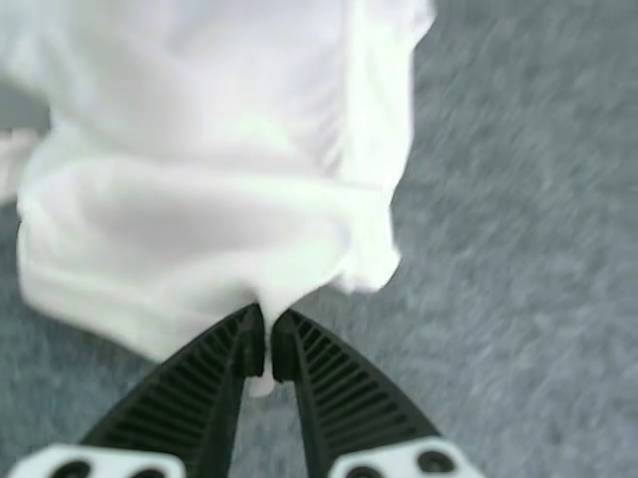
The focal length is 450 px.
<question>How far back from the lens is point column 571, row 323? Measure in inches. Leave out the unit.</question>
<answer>6.6</answer>
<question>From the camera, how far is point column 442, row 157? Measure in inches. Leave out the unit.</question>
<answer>7.1</answer>
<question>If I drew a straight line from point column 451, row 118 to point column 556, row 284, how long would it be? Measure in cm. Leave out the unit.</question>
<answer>7.6</answer>
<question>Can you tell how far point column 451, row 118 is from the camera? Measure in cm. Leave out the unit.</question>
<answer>18.3</answer>
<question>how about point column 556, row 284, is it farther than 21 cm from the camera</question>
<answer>No.</answer>
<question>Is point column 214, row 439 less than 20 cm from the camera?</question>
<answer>Yes.</answer>
